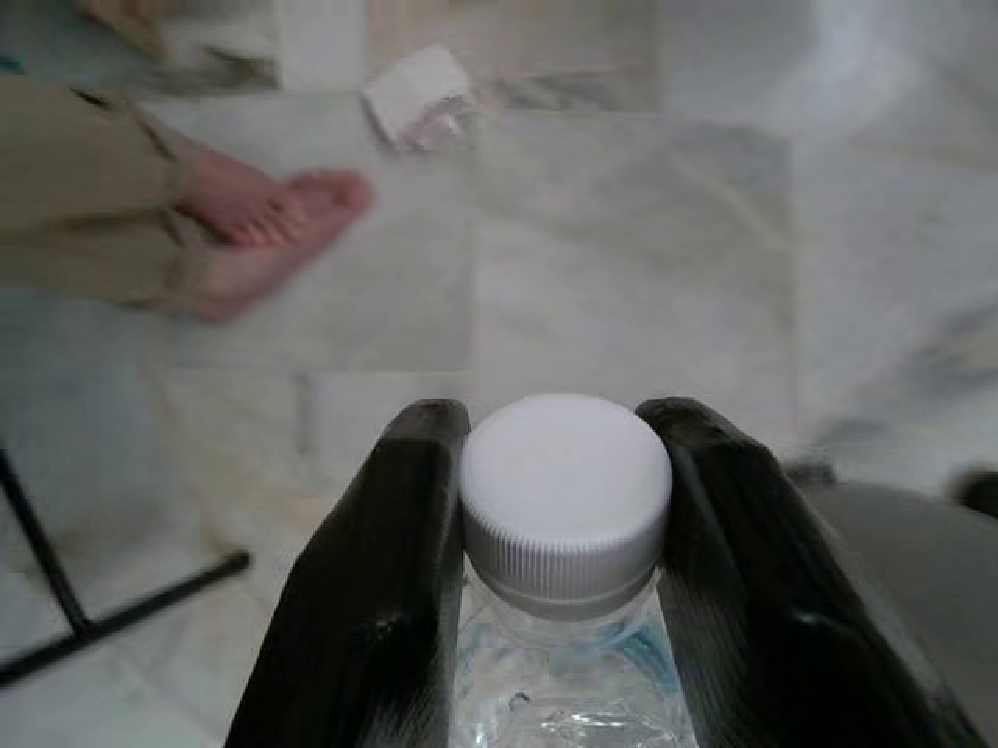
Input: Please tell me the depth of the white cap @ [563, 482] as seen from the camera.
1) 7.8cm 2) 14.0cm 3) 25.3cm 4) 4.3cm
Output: 1
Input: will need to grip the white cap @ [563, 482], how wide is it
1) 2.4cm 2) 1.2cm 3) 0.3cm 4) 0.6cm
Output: 1
